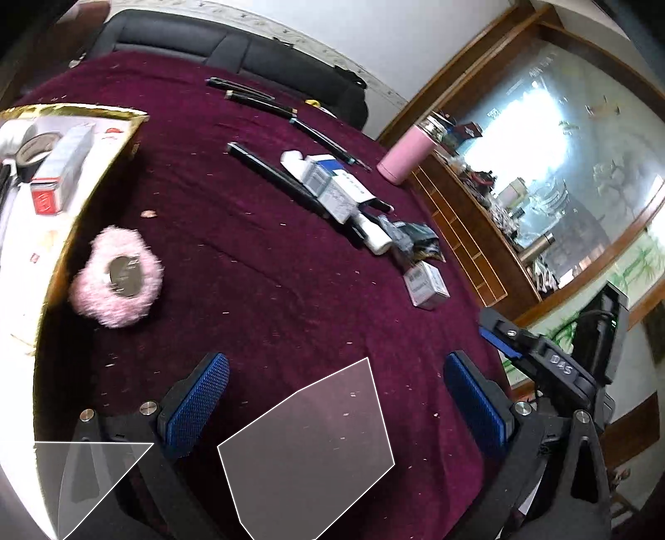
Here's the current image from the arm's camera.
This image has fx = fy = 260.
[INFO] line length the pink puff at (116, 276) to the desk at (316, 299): 149 mm
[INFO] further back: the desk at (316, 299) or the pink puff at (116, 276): the desk
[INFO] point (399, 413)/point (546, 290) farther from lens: point (546, 290)
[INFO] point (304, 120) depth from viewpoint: 463 mm
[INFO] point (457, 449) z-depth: 201 mm
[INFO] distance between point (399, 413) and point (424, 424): 36 mm
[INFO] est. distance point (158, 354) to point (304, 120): 521 mm
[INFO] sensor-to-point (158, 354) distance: 112 mm
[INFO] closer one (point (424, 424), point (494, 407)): point (494, 407)
